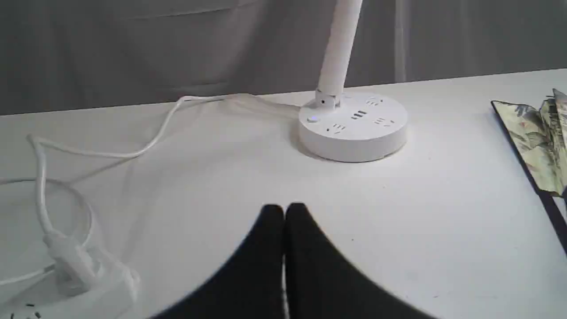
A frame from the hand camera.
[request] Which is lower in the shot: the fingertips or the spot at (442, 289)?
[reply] the spot at (442, 289)
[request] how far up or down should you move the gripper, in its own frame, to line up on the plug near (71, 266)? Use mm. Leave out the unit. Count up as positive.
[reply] -132
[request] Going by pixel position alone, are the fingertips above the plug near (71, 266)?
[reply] yes
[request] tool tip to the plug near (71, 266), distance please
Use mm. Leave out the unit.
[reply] 260
